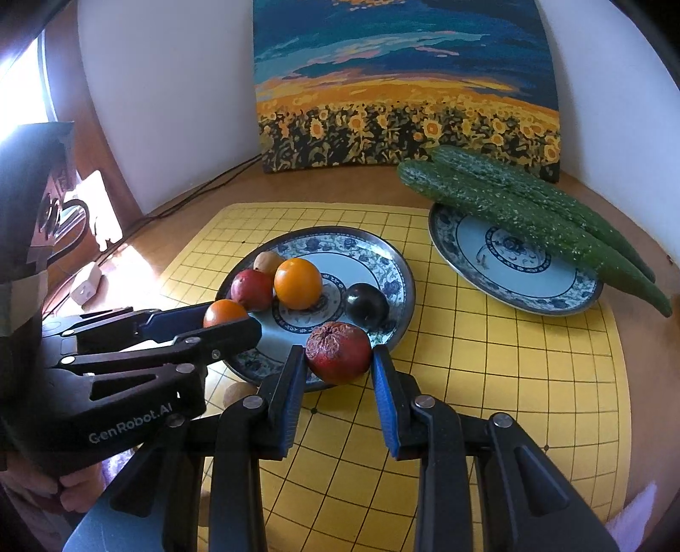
depth at the point at (356,504) = 9.7cm
depth of the point at (453,228) = 21.7cm
the point at (394,116) vs the point at (188,119) nearer = The point at (394,116)
point-to-point distance the point at (324,75)–the point at (356,504) = 47.3cm
more remote of the point at (443,355) and the point at (165,151) = The point at (165,151)
the point at (324,75) distance from viewpoint = 30.0cm
distance from the point at (453,228) to the point at (165,151) = 51.7cm
